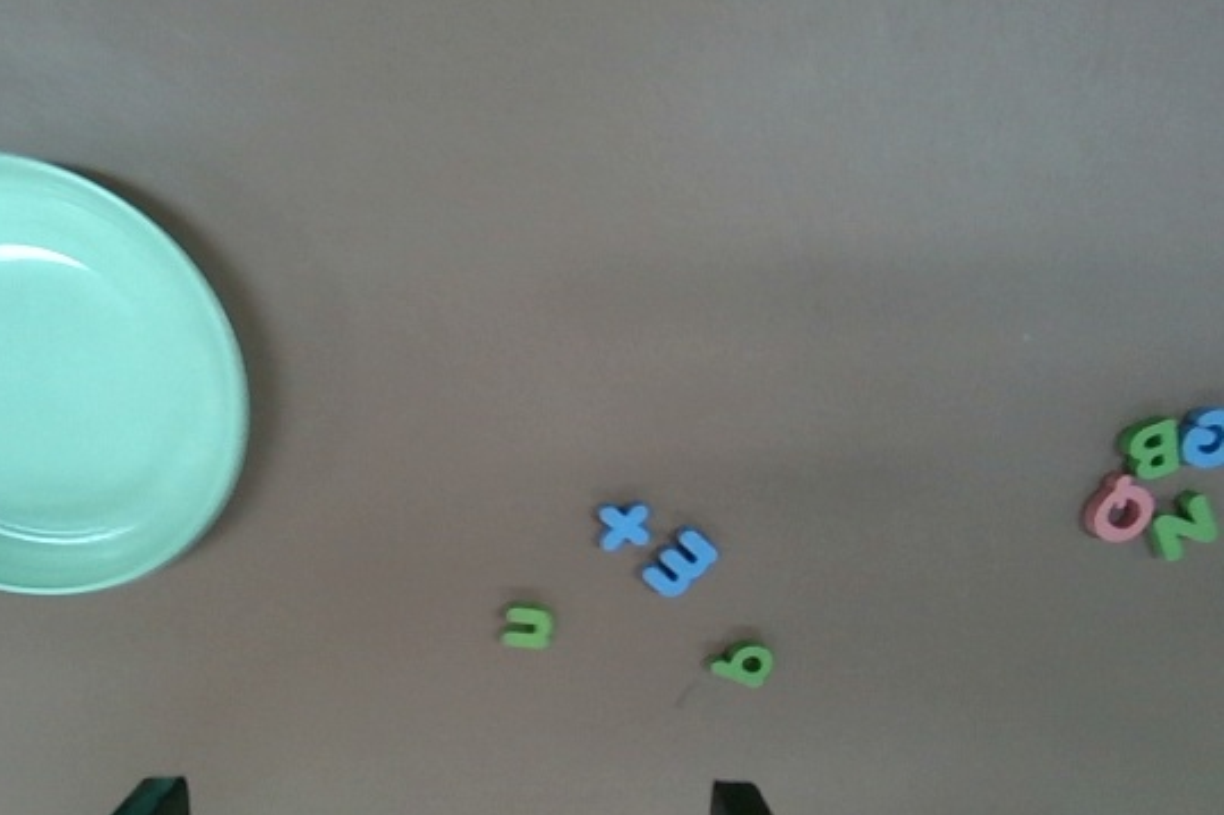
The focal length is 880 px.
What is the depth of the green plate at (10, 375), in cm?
40.1
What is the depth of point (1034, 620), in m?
0.50
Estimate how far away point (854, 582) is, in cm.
48.4
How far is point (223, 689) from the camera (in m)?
0.48
